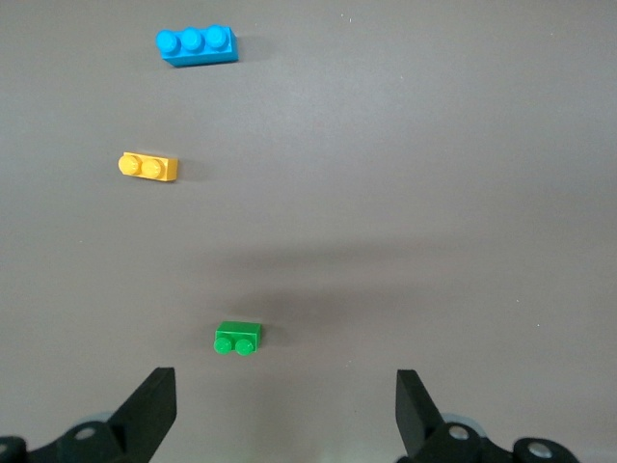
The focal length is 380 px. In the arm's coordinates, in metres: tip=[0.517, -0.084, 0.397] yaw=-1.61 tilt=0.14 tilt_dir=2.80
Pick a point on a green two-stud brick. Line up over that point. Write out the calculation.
Green two-stud brick: pixel (237, 340)
Where the gripper would land: (315, 218)
Gap right in the picture ~ -0.116 m
Gap up in the picture ~ -0.173 m
Picture right, in the arm's axes = (cos(yaw), sin(yaw)) = (cos(-1.61), sin(-1.61)) = (-0.039, -0.999)
Picture up, in the arm's axes = (-sin(yaw), cos(yaw)) = (0.999, -0.039)
Move = gap right * picture right + gap up * picture up = -0.116 * (-0.039, -0.999) + (-0.173) * (0.999, -0.039) = (-0.168, 0.123) m
New position = tip + move = (0.517, -0.084) + (-0.168, 0.123) = (0.349, 0.039) m
Distance to move = sqrt((-0.168)**2 + 0.123**2) = 0.208 m
Lined up before moving (within 0.02 m)? 0.208 >= 0.02, so no
